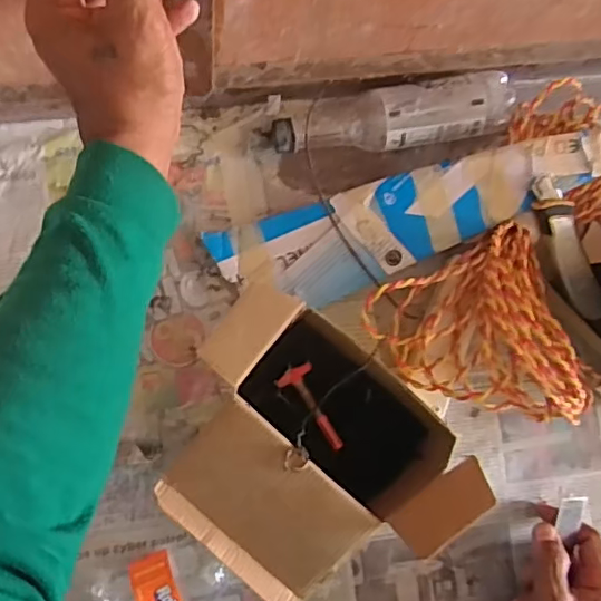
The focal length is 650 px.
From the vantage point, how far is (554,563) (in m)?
0.52

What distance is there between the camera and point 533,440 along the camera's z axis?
0.60m

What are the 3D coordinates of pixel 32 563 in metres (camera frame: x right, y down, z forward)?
(-0.113, 0.111, 0.271)

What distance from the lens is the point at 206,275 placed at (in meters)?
0.58

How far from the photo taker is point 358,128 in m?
0.60

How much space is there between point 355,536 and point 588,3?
47.2 cm

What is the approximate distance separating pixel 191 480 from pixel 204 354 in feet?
0.32

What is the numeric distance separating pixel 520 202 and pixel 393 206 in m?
0.11

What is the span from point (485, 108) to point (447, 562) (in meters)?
0.40

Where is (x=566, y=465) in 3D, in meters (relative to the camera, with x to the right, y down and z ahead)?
(0.241, 0.150, 0.600)

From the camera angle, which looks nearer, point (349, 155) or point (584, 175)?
point (584, 175)

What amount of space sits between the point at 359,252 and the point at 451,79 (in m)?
0.17

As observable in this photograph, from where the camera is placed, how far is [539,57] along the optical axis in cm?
60.7

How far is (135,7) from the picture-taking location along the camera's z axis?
332 millimetres

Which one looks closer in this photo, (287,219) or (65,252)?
(65,252)

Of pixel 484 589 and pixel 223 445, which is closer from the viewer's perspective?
pixel 223 445

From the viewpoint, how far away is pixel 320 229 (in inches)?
22.44

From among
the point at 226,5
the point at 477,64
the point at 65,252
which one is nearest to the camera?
the point at 65,252

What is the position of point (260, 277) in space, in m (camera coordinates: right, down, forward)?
(-0.036, -0.021, 0.576)

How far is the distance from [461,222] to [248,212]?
19.0cm

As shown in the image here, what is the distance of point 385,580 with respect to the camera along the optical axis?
0.57 m

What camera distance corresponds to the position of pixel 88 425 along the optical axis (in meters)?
0.31

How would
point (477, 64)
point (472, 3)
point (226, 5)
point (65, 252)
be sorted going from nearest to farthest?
1. point (65, 252)
2. point (226, 5)
3. point (472, 3)
4. point (477, 64)
